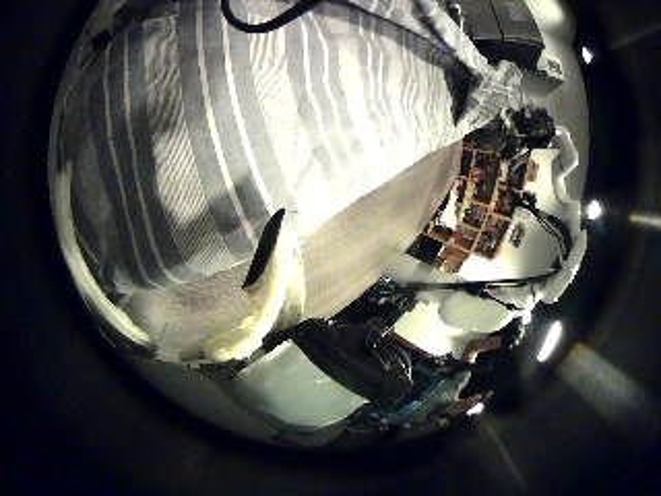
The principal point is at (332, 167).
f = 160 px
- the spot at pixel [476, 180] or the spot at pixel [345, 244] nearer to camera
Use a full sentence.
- In this photo, of the spot at pixel [476, 180] and the spot at pixel [345, 244], the one closer to the camera is the spot at pixel [345, 244].
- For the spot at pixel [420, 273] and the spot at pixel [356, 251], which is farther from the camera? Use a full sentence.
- Of the two, the spot at pixel [420, 273] and the spot at pixel [356, 251], the farther is the spot at pixel [420, 273].
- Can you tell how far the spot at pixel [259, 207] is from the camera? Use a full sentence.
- The spot at pixel [259, 207] lies at roughly 10.1 centimeters from the camera.
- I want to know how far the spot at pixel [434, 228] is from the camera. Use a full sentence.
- The range from the camera to the spot at pixel [434, 228] is 219.8 centimeters.
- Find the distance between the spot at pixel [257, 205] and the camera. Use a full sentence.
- The distance between the lens and the spot at pixel [257, 205] is 9.9 centimeters.
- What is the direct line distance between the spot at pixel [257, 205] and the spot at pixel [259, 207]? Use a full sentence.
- As the crow flies, the spot at pixel [257, 205] to the spot at pixel [259, 207] is 0.2 centimeters.
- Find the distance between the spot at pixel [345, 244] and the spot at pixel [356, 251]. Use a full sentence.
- A straight line from the spot at pixel [345, 244] to the spot at pixel [356, 251] would be 3.2 centimeters long.
